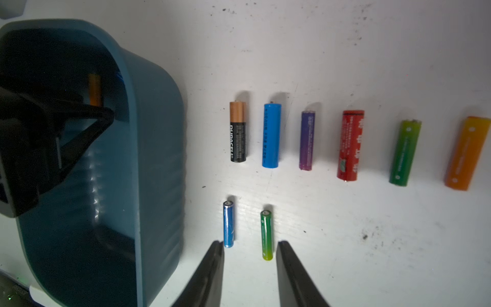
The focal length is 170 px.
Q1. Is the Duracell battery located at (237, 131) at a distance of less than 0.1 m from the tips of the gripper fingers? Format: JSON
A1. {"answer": true}

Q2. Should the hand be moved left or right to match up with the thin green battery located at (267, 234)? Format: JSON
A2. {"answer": "right"}

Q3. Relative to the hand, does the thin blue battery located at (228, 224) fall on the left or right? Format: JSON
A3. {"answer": "left"}

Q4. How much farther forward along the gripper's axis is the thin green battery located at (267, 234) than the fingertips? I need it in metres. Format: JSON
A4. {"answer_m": 0.047}

